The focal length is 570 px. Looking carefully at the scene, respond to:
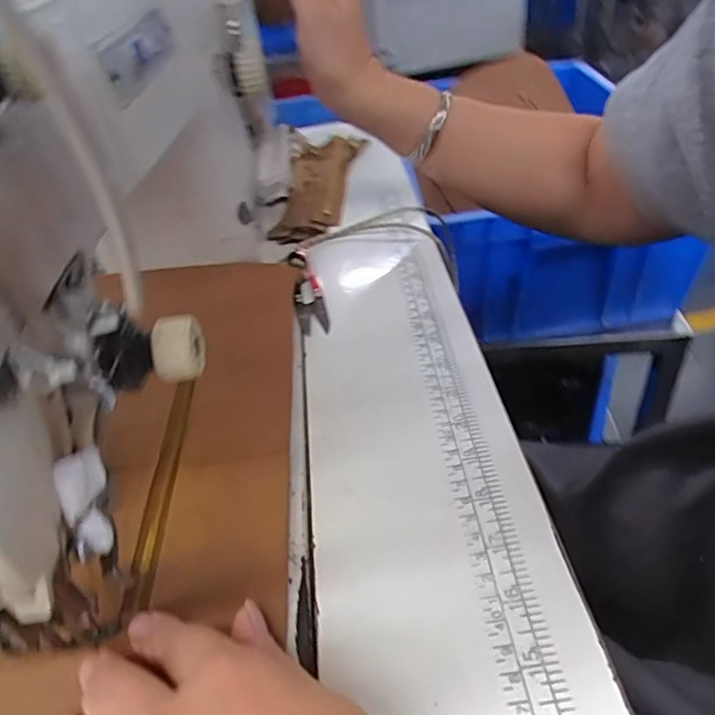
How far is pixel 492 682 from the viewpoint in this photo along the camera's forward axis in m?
0.215

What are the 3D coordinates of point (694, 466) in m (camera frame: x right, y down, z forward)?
(0.276, 0.089, 0.465)

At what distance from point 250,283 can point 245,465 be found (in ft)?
0.525

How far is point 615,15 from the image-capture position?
2.238 metres

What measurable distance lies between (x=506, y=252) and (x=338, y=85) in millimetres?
323

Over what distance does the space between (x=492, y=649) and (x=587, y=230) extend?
340mm

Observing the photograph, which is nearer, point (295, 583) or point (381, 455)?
point (295, 583)

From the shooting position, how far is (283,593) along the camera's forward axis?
0.251 metres

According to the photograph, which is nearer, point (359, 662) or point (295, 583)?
point (359, 662)

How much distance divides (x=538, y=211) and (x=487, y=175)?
0.165ft

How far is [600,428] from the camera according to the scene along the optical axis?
2.712 ft

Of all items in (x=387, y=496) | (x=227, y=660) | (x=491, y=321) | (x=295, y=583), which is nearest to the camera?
(x=227, y=660)

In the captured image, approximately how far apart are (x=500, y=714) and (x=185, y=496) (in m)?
0.176

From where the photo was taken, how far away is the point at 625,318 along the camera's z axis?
2.430ft

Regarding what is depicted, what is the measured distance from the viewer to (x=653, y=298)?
723mm

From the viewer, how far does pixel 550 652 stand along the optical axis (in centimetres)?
22.2

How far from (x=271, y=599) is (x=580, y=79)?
1001 millimetres

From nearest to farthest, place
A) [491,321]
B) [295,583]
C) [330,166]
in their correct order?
1. [295,583]
2. [330,166]
3. [491,321]

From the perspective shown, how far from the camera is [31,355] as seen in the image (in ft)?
0.466

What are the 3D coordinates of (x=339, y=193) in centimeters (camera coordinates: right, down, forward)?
(-1.7, -15.7, 54.6)

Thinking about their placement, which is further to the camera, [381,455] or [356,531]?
[381,455]

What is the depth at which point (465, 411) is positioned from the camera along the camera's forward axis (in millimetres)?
321

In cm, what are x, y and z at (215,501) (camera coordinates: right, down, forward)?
(-7.4, 7.5, 29.5)
